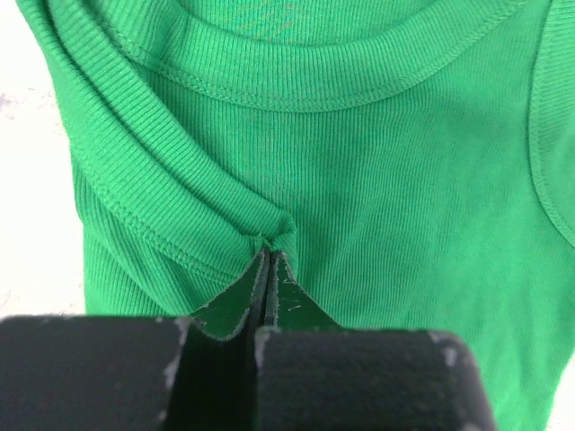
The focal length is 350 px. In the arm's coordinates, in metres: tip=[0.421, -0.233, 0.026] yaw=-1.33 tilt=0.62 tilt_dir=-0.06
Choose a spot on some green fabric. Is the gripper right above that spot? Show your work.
Green fabric: pixel (388, 144)
Going straight down, the gripper lands at: (269, 253)
Error right in the picture ≈ 0.051 m
Error up in the picture ≈ 0.047 m
Picture right, in the arm's axes = (cos(yaw), sin(yaw)) = (cos(-1.33), sin(-1.33)) = (0.238, -0.971)
Picture up, in the arm's axes = (-sin(yaw), cos(yaw)) = (0.971, 0.238)
Move = error right · picture right + error up · picture up = 0.051 · (0.238, -0.971) + 0.047 · (0.971, 0.238) = (0.058, -0.038) m
Goal = tip + move = (0.421, -0.233) + (0.058, -0.038) = (0.479, -0.271) m
Distance to move = √(0.058² + (-0.038)²) = 0.069 m
Lined up (within 0.02 m)? 0.069 ≥ 0.02, so no
